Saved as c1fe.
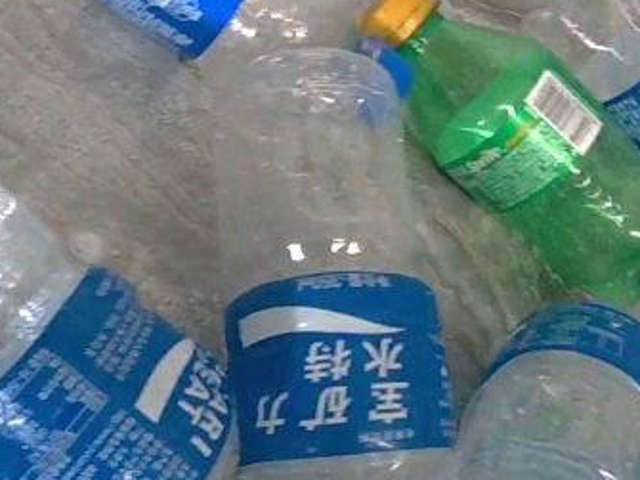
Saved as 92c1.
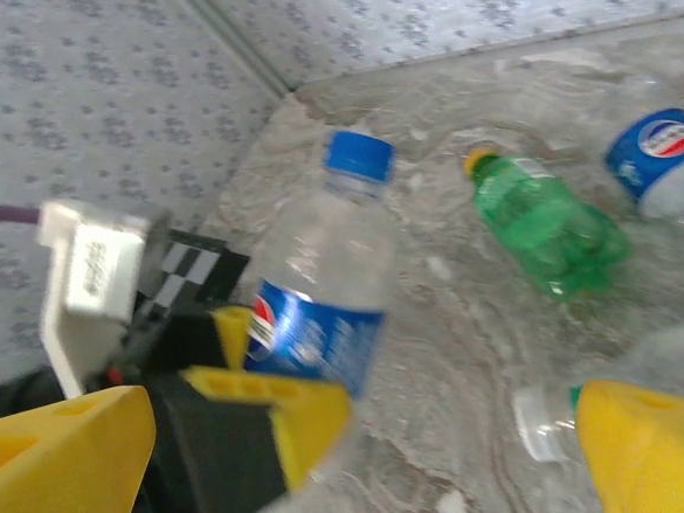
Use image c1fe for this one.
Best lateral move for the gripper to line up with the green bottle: right.
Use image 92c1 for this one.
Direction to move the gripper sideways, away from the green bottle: left.
